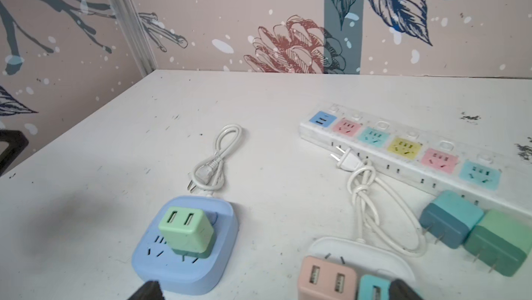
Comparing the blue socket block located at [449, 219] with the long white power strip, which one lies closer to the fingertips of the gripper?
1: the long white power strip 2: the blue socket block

2

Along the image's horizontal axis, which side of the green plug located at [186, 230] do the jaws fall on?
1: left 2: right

2

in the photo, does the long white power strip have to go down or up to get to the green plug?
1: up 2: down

2

